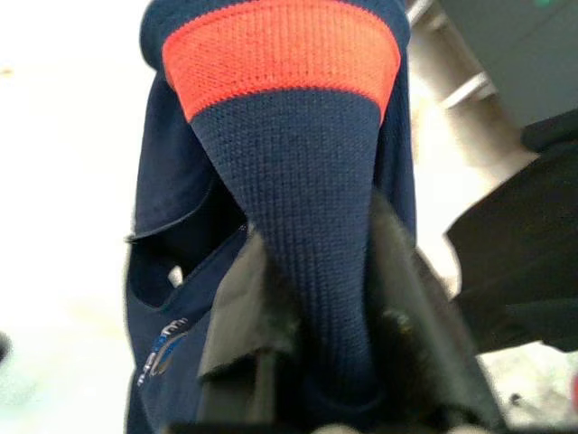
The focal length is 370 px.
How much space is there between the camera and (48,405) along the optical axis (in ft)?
1.992

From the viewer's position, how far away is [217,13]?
0.062 meters

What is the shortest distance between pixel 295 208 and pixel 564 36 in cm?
125.4

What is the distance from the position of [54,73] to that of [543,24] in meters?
1.256

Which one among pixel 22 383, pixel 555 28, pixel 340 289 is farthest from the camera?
pixel 555 28

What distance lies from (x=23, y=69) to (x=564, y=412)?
5.384 feet

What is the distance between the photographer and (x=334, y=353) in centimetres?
5.7

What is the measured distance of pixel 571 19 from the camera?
0.935 m

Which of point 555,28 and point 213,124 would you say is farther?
point 555,28

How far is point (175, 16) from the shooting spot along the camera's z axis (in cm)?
6.8

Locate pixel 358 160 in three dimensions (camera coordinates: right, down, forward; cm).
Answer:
(1.2, -0.9, 6.1)

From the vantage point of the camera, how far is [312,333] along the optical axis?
5.8 centimetres

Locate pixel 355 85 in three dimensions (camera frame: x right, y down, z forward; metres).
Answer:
(0.012, -0.022, 0.062)

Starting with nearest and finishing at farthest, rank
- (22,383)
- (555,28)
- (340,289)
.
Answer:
(340,289) → (22,383) → (555,28)

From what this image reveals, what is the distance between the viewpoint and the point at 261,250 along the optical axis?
6.3 cm

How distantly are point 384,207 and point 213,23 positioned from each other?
46 millimetres

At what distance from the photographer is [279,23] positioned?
0.060 meters

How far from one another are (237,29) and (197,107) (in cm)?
1.5

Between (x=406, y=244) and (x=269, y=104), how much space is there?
0.033m

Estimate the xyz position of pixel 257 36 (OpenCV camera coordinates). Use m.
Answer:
(-0.005, -0.029, 0.060)

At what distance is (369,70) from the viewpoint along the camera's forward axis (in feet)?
0.213

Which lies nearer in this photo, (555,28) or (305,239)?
(305,239)

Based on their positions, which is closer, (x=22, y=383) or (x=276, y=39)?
(x=276, y=39)
